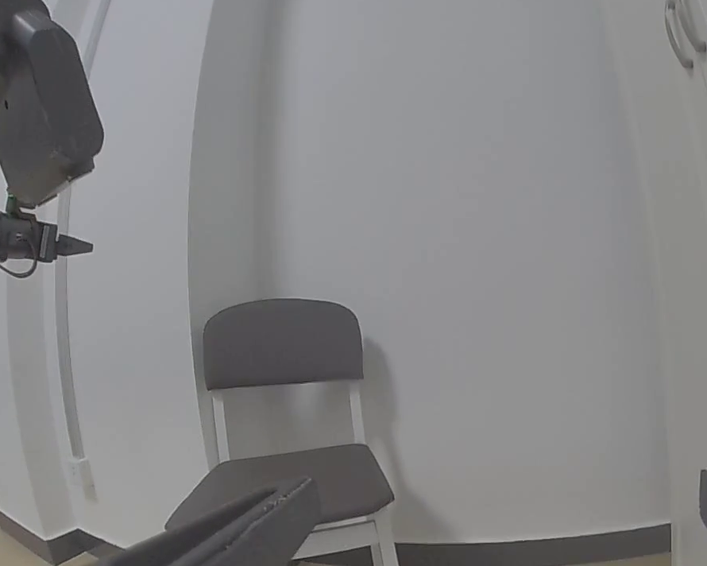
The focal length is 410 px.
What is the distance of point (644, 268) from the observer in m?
0.83

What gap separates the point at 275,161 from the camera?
51.52 inches

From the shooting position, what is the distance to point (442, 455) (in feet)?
3.42

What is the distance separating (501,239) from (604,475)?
0.68m

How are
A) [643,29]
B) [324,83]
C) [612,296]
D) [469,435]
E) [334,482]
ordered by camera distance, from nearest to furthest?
[643,29] → [334,482] → [612,296] → [469,435] → [324,83]

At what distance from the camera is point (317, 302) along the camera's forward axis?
107.5 cm

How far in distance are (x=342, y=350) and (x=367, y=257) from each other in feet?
0.87

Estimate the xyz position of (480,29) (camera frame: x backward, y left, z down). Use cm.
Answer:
(-104.3, -32.0, -73.9)

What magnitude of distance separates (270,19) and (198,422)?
4.273ft

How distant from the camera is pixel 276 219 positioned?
1.29 meters

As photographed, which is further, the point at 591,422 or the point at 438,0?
the point at 438,0

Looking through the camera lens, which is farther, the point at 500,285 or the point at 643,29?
the point at 500,285

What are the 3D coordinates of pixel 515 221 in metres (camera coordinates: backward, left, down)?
(-0.978, -0.402, -0.158)

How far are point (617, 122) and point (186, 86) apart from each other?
46.61 inches

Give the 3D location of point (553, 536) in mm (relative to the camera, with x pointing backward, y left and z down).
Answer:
(-903, -481, 691)

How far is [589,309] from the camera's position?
88.9 cm

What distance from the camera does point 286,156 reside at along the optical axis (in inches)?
50.85

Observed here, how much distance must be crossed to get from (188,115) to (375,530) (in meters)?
1.08

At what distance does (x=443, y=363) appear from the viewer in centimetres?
104.8

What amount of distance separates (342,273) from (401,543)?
78.3 centimetres

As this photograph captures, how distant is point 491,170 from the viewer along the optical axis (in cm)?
101.1

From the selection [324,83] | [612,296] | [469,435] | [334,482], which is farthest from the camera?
[324,83]

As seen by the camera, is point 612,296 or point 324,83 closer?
point 612,296
